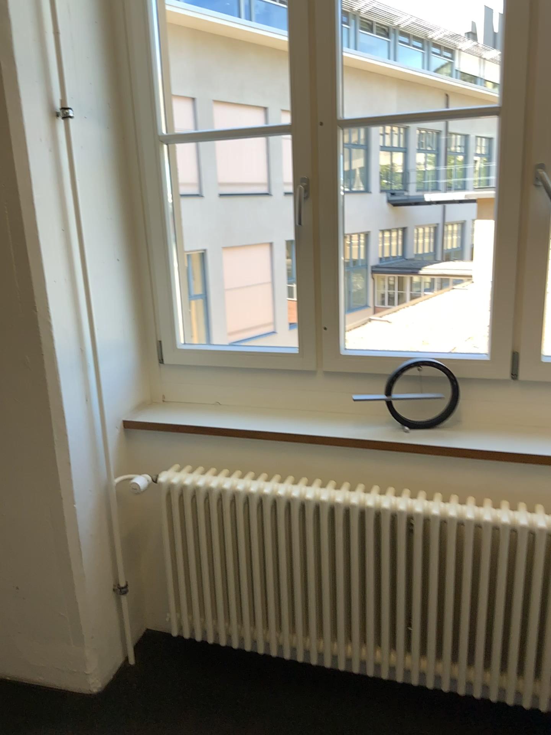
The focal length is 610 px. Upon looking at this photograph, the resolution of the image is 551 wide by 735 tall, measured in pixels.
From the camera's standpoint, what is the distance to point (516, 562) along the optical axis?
1708 millimetres

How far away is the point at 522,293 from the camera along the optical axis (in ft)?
6.01

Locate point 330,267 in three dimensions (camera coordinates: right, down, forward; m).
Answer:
(0.18, -0.30, 2.00)

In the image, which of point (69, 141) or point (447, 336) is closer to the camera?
point (69, 141)

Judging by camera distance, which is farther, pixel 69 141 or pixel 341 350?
pixel 341 350

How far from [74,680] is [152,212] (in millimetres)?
1624

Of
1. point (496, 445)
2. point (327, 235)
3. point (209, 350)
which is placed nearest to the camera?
point (496, 445)

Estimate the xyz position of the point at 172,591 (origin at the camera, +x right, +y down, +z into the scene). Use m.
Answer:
(-0.37, 0.85, 2.23)

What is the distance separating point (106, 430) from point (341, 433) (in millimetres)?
823

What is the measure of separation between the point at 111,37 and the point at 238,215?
287 centimetres

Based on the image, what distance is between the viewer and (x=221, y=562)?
2.05 meters

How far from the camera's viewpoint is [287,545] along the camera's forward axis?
194cm

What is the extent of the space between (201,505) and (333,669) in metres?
0.76

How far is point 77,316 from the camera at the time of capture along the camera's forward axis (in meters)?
1.93

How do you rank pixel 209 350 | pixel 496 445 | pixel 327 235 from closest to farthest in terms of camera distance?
pixel 496 445, pixel 327 235, pixel 209 350

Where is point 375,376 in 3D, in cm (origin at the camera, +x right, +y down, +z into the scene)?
(35, 6, 209)

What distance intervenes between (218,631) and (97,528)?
1.80ft

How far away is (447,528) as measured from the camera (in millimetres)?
1721

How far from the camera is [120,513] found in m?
2.23

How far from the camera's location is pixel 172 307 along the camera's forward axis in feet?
7.44

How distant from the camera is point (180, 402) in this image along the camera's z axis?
2.30 meters

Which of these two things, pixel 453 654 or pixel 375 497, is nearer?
pixel 375 497

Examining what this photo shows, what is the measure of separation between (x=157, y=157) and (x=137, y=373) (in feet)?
2.54
